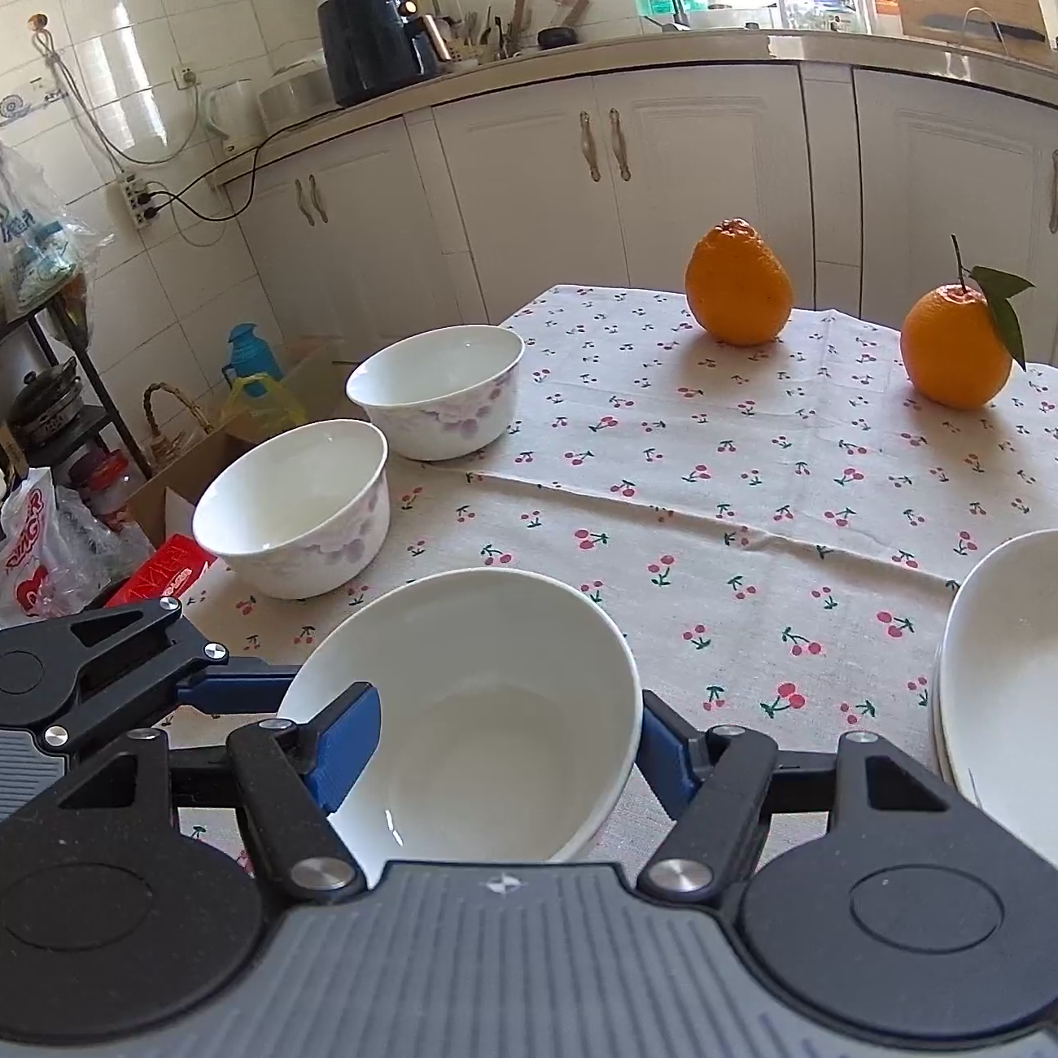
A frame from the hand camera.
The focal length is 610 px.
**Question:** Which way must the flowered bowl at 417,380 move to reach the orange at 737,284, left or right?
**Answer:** right

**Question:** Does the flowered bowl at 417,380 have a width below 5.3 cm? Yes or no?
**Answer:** no

